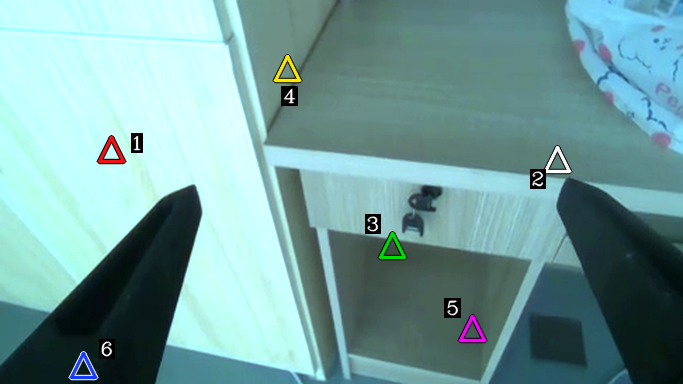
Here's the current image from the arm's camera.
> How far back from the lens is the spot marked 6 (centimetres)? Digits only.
7
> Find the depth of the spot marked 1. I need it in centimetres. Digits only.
54
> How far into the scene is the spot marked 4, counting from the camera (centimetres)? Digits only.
52
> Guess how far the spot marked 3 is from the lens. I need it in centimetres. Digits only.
105
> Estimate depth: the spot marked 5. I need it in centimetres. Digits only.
92
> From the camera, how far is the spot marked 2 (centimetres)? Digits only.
44
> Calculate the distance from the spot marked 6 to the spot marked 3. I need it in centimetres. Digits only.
100
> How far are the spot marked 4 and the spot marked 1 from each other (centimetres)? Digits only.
23
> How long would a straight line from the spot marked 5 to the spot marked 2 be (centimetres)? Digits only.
57
